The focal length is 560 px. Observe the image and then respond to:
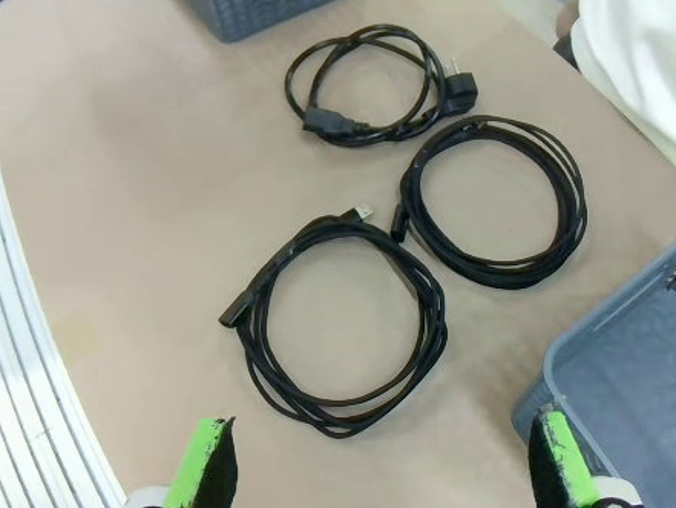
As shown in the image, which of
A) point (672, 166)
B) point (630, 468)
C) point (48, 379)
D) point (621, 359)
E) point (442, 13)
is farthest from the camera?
point (442, 13)

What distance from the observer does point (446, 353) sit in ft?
1.398

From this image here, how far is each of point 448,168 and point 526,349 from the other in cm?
18.4

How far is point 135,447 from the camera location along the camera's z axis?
40.3 centimetres

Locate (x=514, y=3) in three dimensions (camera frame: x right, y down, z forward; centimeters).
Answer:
(69.2, -101.1, 199.9)

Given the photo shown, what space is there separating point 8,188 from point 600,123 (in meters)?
0.633

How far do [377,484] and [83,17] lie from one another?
2.184 feet

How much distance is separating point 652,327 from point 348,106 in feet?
1.168

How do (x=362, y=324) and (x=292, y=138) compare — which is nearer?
(x=362, y=324)

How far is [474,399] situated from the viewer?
0.409m

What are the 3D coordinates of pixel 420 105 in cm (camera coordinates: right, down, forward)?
(7.8, -14.4, 51.8)

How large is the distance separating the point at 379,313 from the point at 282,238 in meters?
0.108

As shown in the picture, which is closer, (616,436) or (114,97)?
(616,436)

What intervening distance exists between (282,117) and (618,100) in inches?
14.02

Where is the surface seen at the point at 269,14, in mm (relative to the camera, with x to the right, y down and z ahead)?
(-81, -270, 587)

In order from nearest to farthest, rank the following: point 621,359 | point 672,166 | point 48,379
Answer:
point 621,359 → point 672,166 → point 48,379

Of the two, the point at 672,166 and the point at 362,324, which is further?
the point at 672,166

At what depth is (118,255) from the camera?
1.581 feet

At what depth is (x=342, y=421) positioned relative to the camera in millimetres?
394

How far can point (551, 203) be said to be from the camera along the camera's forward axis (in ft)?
1.588

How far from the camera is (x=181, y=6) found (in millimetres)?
636

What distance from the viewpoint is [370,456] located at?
39.3 centimetres

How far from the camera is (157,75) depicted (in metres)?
0.581
